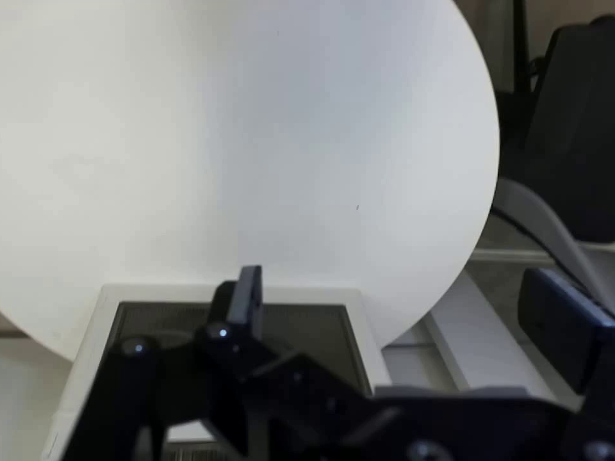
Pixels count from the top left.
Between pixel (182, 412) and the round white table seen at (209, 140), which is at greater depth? I'd go with the round white table seen at (209, 140).
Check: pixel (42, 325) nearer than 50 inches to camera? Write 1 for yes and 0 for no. 1
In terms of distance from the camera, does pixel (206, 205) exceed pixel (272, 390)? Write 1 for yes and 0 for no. 1
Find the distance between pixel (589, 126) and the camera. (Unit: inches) The camera is 54.7 inches from pixel (589, 126).
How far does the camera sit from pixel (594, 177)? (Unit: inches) Depth: 58.2 inches.
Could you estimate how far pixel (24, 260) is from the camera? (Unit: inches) About 31.3 inches.
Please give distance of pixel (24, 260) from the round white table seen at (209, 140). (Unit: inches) Just about 15.3 inches.
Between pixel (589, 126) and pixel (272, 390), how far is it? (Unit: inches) The distance is about 62.1 inches.
